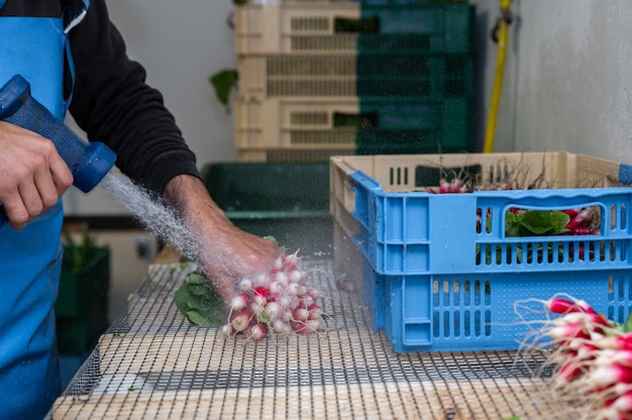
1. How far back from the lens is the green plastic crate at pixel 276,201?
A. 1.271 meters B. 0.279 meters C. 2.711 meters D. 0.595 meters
C.
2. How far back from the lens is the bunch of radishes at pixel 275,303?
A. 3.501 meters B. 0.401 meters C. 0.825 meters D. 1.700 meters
D.
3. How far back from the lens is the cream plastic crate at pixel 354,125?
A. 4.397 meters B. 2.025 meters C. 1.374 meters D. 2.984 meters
D.
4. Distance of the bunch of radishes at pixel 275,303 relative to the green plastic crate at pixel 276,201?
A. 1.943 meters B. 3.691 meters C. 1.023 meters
C.
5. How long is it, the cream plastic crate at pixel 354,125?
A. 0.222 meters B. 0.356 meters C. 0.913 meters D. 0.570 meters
D.
